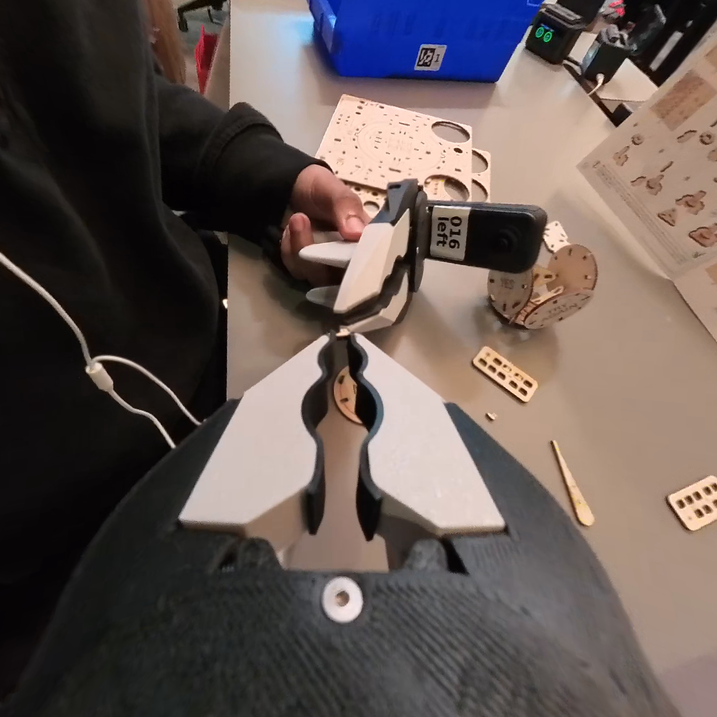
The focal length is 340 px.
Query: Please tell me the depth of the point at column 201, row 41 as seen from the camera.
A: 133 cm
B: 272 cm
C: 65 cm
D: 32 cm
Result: A: 133 cm
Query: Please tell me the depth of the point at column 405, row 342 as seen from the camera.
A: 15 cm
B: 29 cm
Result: B: 29 cm
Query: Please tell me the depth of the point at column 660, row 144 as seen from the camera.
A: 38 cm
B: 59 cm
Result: A: 38 cm
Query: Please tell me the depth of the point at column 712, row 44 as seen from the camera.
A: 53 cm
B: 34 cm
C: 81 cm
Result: B: 34 cm
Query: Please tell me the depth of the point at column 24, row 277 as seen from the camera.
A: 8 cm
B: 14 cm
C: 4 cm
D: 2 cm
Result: B: 14 cm
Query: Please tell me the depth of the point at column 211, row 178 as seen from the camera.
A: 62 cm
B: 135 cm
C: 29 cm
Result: C: 29 cm
